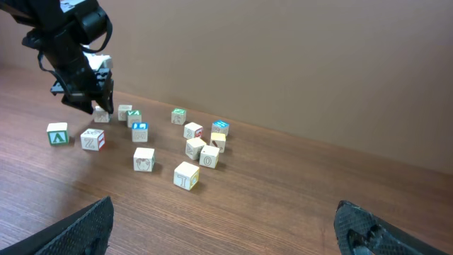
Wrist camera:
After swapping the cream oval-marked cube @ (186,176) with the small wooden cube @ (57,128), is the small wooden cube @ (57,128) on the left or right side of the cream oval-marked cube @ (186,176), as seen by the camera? right
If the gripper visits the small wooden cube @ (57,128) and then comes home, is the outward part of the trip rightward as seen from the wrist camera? no
